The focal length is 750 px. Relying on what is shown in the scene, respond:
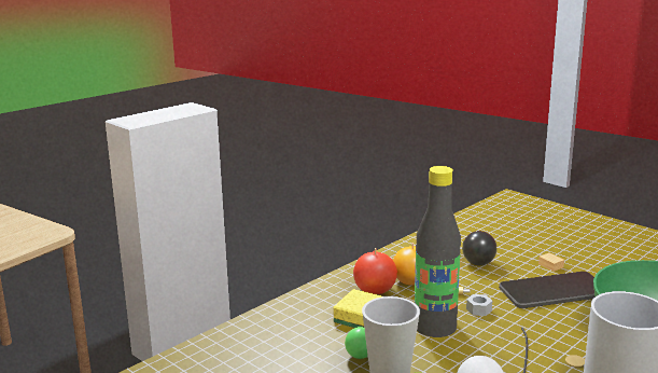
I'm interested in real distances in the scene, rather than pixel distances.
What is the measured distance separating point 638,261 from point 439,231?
32.7 centimetres

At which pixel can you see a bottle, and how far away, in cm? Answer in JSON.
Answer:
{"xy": [437, 260], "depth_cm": 97.6}

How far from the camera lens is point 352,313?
1.036 m

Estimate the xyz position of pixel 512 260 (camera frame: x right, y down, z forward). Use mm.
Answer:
(305, 123, 1234)

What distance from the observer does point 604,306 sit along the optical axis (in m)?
0.895

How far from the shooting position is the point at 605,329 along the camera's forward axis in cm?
83.4

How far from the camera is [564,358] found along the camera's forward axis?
96.0 cm

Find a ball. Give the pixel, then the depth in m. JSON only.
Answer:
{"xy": [479, 248], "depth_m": 1.186}

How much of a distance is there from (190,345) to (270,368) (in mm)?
126

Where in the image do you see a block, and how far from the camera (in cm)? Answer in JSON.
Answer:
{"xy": [551, 262], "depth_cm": 119.2}

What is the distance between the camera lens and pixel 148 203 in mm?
2037

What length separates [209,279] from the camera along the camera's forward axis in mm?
2257

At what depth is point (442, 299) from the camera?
3.266ft

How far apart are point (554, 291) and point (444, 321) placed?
0.212 metres

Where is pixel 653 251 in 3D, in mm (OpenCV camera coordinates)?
(555, 112, 1254)

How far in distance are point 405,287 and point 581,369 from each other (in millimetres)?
305

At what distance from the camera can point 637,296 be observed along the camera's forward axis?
0.887m
